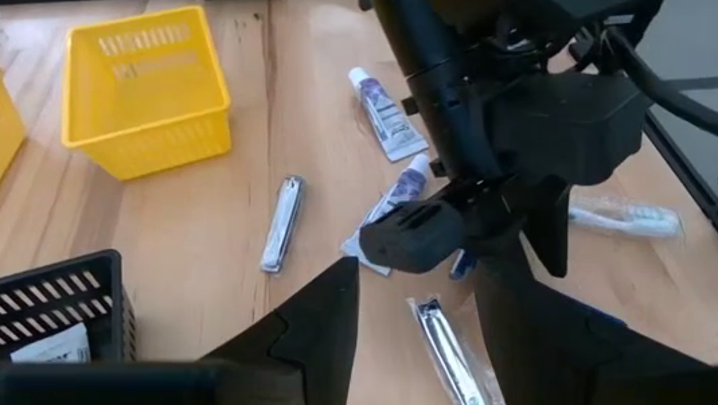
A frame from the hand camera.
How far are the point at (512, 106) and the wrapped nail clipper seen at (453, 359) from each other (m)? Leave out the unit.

0.15

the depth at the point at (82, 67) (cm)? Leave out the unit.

37

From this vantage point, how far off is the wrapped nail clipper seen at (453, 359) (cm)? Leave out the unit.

25

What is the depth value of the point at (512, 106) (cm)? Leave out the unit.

20

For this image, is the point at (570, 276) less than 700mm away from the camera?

Yes

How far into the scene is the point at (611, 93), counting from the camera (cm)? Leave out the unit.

18

